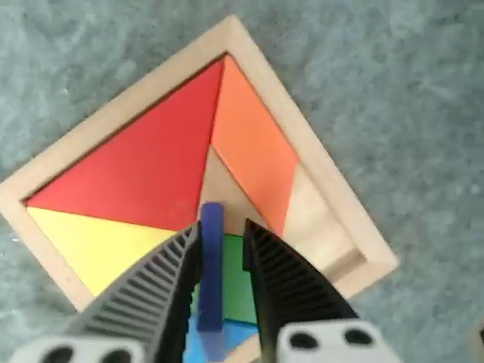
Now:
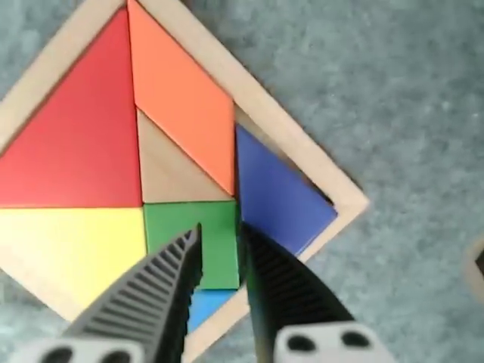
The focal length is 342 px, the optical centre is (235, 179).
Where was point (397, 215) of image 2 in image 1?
[418, 279]
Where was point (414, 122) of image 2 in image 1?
[445, 198]
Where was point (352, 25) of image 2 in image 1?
[405, 108]
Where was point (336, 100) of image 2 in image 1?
[381, 168]
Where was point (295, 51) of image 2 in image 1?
[353, 120]
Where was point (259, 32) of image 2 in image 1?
[325, 100]
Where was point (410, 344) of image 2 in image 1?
out of view
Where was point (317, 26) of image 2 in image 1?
[376, 103]
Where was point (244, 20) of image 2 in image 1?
[315, 87]
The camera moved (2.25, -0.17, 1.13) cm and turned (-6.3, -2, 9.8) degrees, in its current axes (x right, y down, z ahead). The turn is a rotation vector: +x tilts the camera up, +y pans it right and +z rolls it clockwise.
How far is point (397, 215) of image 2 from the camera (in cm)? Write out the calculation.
In image 1: (418, 279)
Lens distortion: small
Corrected for the turn = (418, 279) rotated by (6.3, 2, -9.8) degrees = (441, 208)
Parallax in x = 441 − 397 = 44 px
Pixels from centre = 441 − 235 = 206 px
Depth = (focal length × move right − pixels from centre × move ahead) / parallax = (342 × 2.25 − 206 × 1.13) / 44 = (769.5 − 232.78) / 44 = 536.72 / 44 = 12.2 cm
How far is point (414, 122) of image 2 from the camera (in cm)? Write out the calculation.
In image 1: (445, 198)
Lens distortion: small
Corrected for the turn = (445, 198) rotated by (6.3, 2, -9.8) degrees = (460, 122)
Parallax in x = 460 − 414 = 46 px
Pixels from centre = 460 − 235 = 225 px
Depth = (focal length × move right − pixels from centre × move ahead) / parallax = (342 × 2.25 − 225 × 1.13) / 46 = (769.5 − 254.25) / 46 = 515.25 / 46 = 11.2 cm
